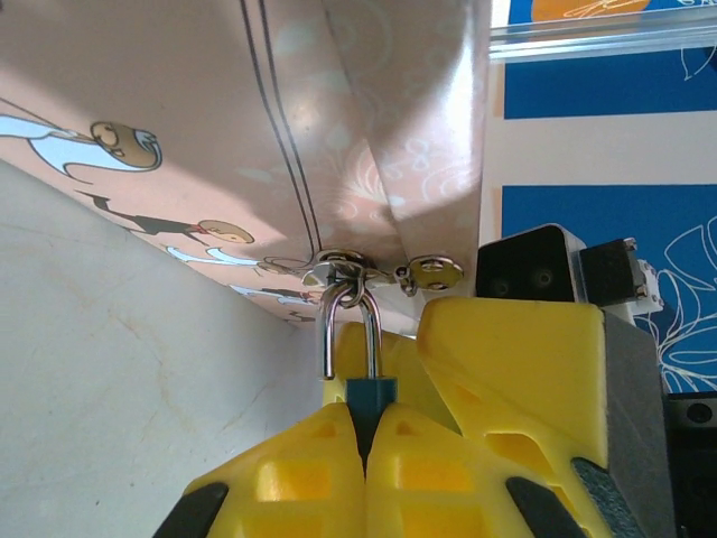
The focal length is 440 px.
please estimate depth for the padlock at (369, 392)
3.6 inches
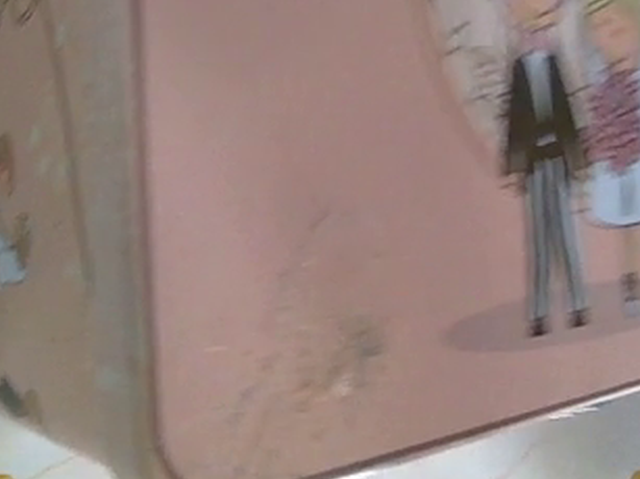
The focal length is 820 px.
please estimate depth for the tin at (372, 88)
5.8 inches
